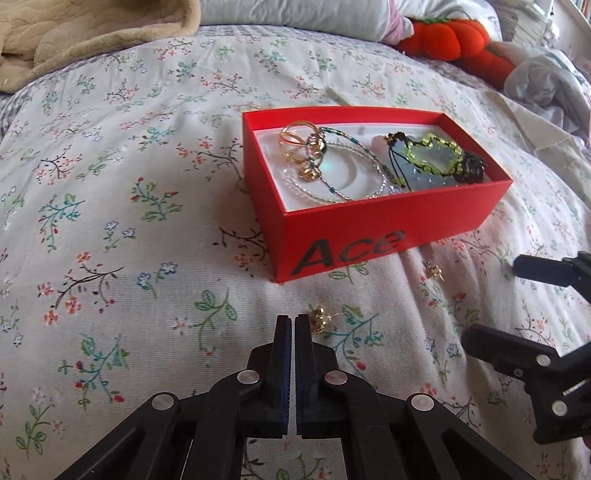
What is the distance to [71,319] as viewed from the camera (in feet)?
0.355

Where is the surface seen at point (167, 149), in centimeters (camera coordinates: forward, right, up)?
(20.2, -10.9, 8.5)

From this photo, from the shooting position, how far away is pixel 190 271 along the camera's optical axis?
14.1 cm

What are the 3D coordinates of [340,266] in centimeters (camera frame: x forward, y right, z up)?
(16.2, 2.7, -1.1)

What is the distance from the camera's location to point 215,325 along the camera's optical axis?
0.129m

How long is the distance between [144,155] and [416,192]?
0.680 feet

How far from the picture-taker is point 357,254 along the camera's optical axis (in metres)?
0.155

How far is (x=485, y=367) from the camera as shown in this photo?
0.417 feet

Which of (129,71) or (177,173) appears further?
(129,71)

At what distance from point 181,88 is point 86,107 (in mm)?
163

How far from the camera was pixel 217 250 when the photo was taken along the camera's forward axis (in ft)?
0.504

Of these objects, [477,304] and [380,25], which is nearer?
[477,304]

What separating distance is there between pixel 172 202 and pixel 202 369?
0.112m

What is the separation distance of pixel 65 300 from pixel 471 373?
0.806 feet

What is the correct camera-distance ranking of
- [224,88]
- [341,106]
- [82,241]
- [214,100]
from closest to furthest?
[82,241]
[341,106]
[214,100]
[224,88]

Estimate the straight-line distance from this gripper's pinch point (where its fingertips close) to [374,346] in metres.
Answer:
0.046

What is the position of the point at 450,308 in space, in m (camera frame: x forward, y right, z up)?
(0.155, 0.101, -0.039)

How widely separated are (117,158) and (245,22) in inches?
23.35

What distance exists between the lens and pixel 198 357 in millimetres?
117

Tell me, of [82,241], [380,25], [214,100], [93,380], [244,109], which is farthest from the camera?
[380,25]

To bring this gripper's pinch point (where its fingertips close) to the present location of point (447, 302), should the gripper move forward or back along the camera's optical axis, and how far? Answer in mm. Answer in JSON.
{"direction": "forward", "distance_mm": 27}

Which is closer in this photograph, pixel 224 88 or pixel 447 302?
pixel 447 302

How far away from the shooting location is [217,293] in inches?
5.44

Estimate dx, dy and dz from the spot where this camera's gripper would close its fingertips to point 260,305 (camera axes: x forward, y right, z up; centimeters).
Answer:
(1.0, -1.9, 0.5)

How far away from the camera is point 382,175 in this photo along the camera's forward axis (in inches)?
6.33

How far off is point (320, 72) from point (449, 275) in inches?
13.80

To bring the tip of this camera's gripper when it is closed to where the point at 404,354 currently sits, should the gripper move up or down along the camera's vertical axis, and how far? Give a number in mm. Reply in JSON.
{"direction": "down", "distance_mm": 23}
